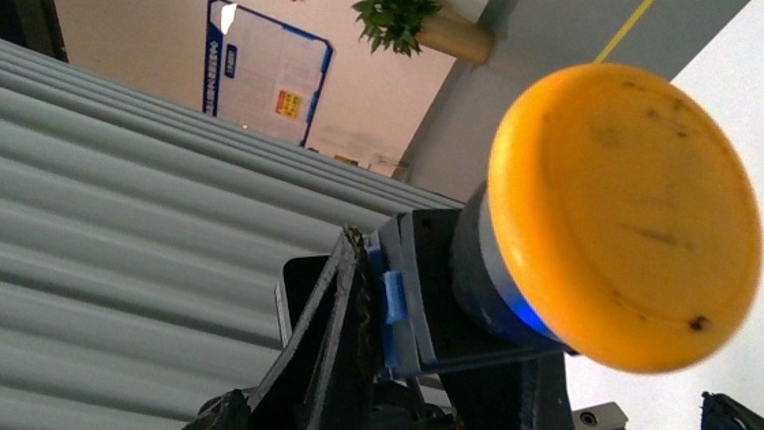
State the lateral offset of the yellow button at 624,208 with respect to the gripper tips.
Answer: 0.6 inches to the right, more or less.
